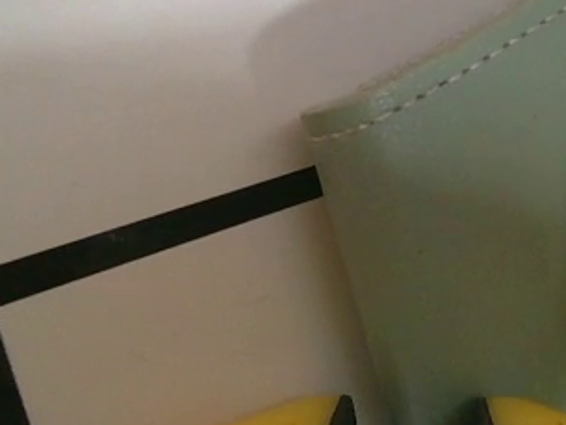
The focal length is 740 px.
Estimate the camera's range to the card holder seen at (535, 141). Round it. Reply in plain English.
The range from the camera to the card holder seen at (535, 141) is 9 cm.
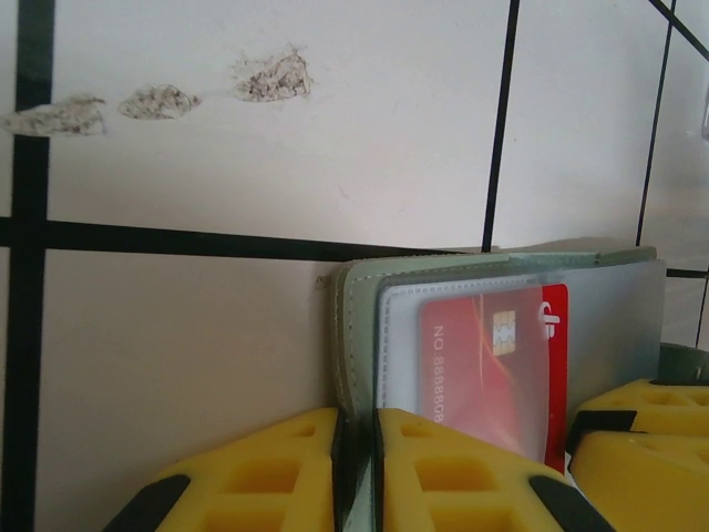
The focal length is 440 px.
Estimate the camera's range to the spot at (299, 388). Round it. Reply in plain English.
The range from the camera to the spot at (299, 388) is 9 cm.
